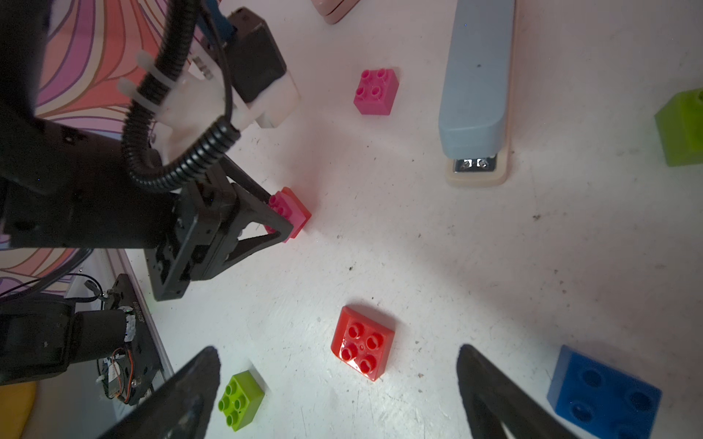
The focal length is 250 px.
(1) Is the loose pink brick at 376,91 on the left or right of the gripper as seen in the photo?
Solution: right
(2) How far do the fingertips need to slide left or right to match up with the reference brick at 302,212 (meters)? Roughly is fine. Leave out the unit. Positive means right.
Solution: -0.04
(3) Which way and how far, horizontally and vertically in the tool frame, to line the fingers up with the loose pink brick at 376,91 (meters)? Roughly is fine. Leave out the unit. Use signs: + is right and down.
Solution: [0.03, -0.09]
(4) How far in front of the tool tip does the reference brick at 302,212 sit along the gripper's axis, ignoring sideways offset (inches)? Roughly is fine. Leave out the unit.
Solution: 6
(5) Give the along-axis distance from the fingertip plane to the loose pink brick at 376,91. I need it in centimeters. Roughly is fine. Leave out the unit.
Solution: 19
